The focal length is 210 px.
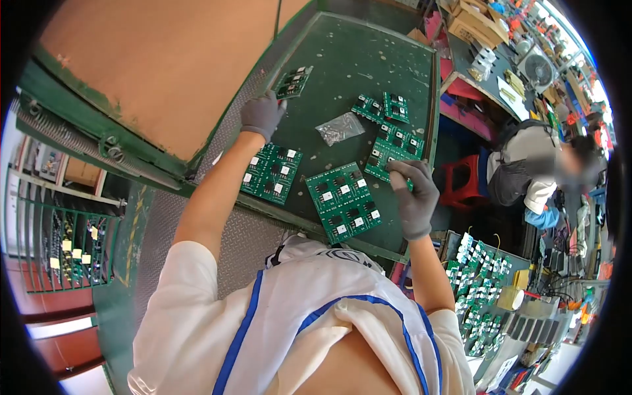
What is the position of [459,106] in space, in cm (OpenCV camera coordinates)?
(111.8, -65.9, 110.6)

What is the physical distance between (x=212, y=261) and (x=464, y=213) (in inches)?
57.34

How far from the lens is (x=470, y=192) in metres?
1.033

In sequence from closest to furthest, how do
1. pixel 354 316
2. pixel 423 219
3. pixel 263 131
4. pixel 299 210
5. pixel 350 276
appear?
pixel 354 316 → pixel 350 276 → pixel 423 219 → pixel 263 131 → pixel 299 210

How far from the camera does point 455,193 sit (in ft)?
3.886

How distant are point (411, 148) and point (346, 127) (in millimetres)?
181

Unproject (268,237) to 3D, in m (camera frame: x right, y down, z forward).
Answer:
(-0.092, 0.096, 0.450)

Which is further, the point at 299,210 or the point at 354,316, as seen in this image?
the point at 299,210

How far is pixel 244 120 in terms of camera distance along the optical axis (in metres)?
0.393

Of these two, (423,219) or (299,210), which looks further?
(299,210)

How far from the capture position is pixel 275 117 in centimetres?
40.5

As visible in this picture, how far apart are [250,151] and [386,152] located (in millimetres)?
331

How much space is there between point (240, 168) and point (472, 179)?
135.6cm

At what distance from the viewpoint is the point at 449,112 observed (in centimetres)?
115.9

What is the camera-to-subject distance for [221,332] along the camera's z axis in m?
0.151

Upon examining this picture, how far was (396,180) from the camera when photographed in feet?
0.986

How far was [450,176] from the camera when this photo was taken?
4.176ft

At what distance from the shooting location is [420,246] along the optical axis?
0.303 metres

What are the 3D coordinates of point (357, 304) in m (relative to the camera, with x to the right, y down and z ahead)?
(0.059, 0.134, 0.221)

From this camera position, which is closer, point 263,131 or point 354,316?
point 354,316

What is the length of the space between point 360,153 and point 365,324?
42.2 centimetres

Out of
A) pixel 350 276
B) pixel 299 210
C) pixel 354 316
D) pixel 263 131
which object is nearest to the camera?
pixel 354 316

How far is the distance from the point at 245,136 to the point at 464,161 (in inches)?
56.89
